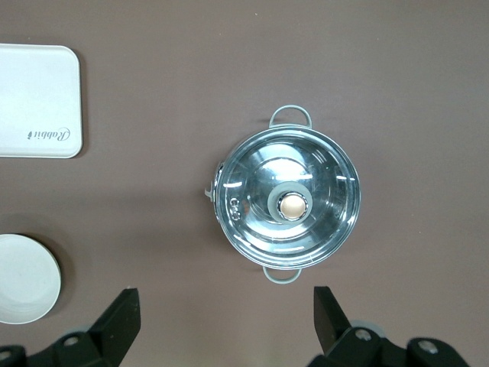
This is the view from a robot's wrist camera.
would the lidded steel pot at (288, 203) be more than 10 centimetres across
Yes

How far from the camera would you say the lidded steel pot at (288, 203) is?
About 44.1 centimetres

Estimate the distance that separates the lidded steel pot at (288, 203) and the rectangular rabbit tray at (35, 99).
About 55.0 centimetres

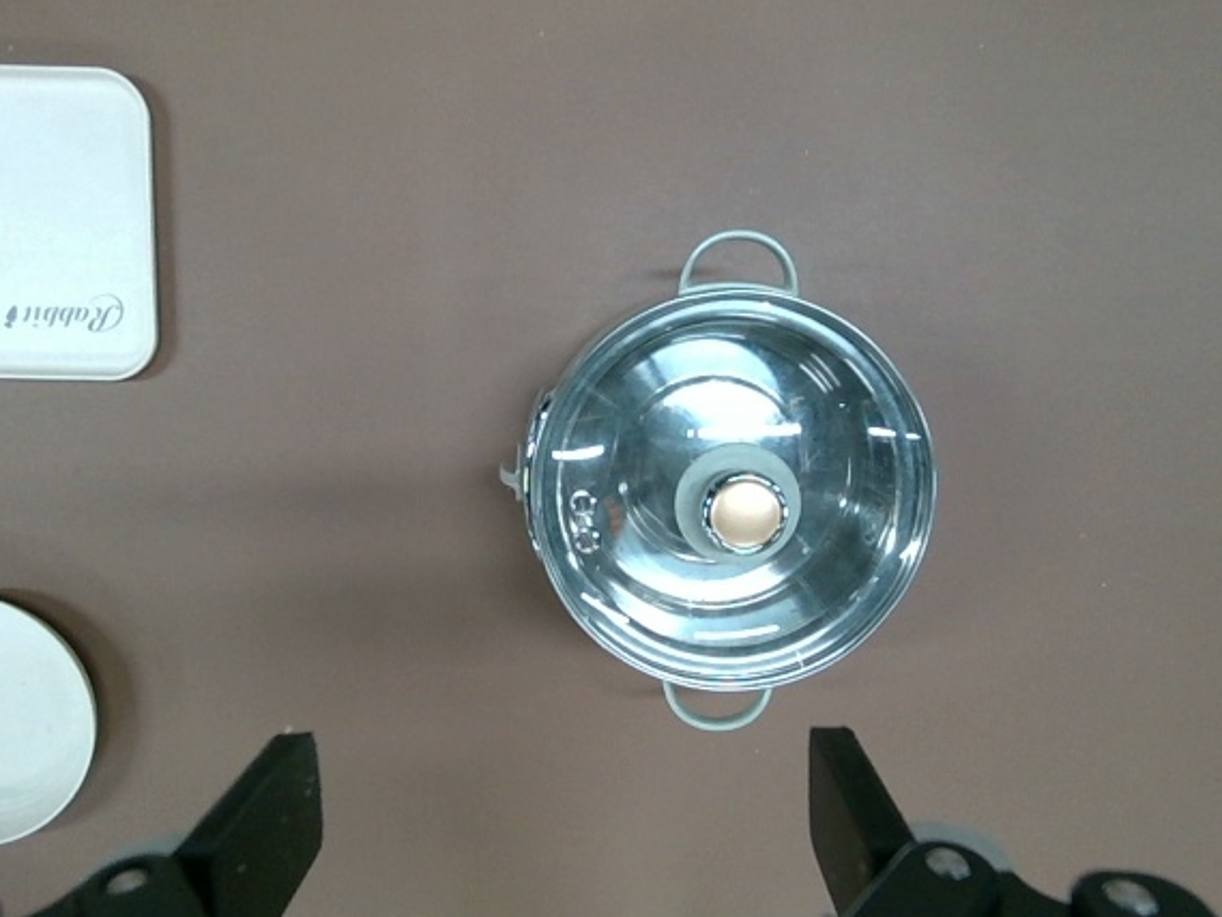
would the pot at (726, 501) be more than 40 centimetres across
No

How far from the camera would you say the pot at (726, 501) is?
About 44.4 centimetres

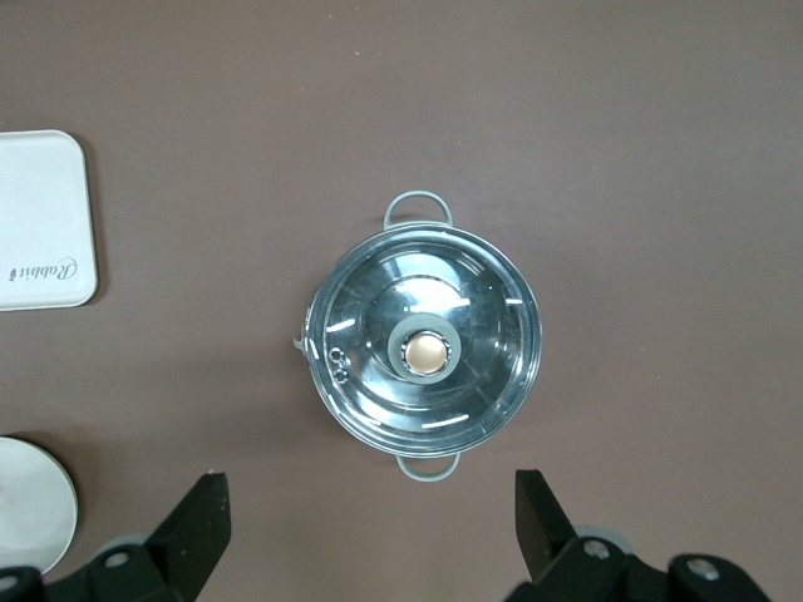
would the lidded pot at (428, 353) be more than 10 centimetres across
Yes

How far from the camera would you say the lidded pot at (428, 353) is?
About 44.7 centimetres

